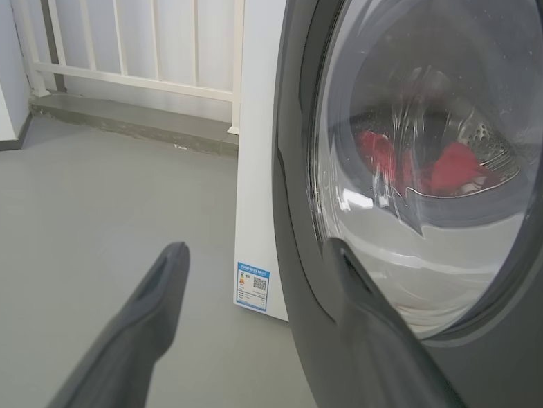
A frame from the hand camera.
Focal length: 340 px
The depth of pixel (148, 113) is 142.2 cm.
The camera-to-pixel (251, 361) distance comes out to 58.1 cm.
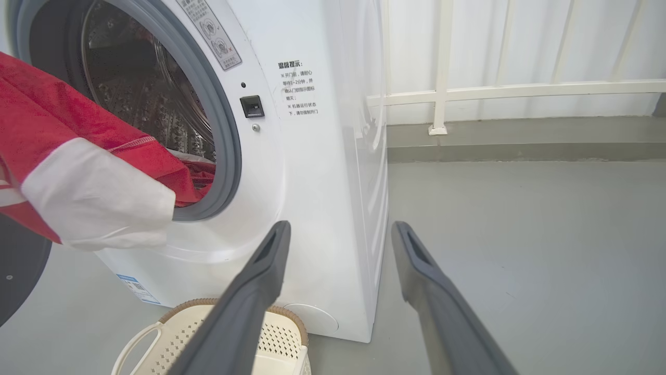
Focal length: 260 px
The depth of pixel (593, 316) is 42.2 cm.
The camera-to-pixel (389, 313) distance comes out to 49.8 cm.
